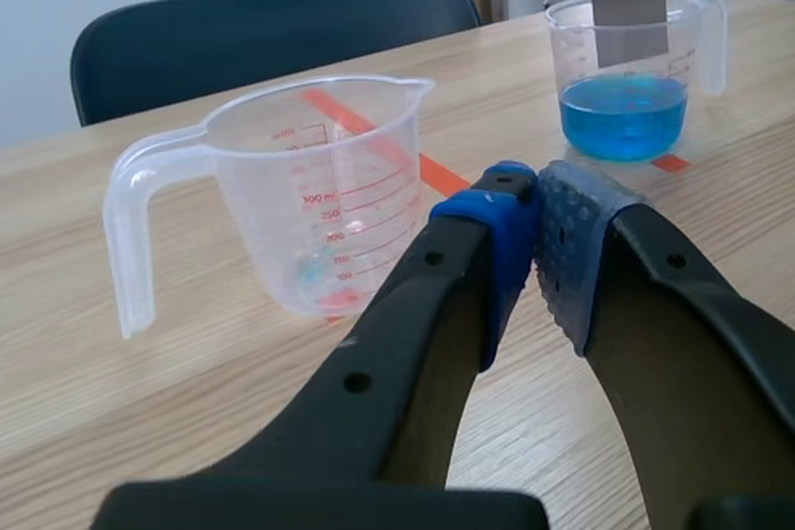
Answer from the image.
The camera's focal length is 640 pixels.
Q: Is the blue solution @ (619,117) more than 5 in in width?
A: nope
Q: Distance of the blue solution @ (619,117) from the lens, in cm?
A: 37.2 cm
